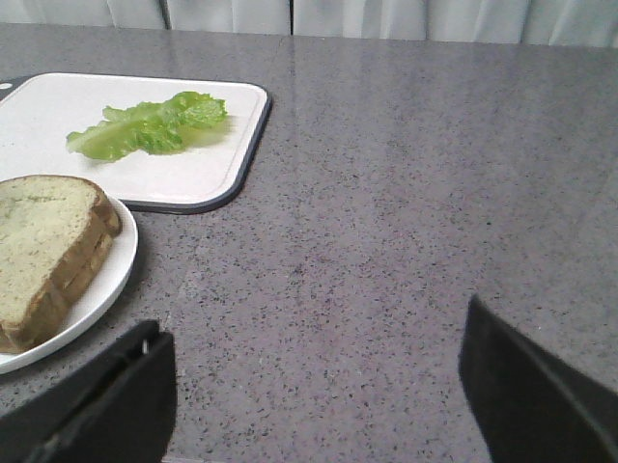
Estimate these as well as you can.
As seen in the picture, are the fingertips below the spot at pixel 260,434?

nope

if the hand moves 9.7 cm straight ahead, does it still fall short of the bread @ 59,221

yep

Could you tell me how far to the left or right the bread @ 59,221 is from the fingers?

7.2 in to the left

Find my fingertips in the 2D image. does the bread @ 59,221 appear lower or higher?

higher

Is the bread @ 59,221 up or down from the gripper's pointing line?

down

